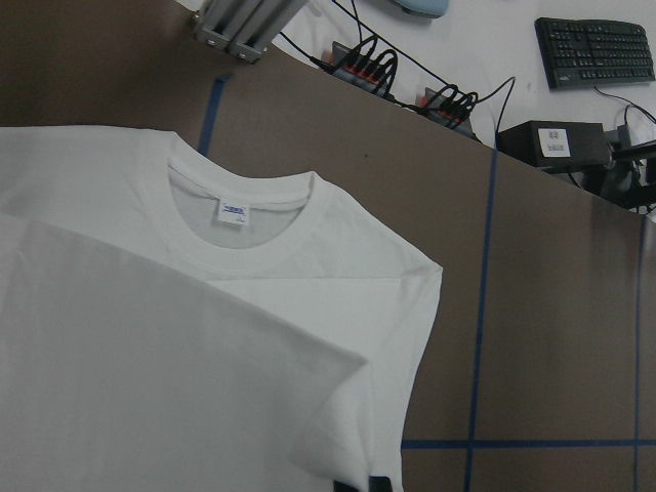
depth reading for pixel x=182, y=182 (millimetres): 433
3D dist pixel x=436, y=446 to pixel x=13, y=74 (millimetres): 554
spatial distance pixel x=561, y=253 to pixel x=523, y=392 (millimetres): 223
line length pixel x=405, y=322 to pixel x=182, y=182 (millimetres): 288
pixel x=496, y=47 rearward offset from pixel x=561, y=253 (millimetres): 136
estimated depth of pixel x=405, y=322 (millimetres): 549
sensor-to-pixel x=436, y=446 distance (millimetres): 554
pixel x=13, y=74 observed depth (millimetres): 375
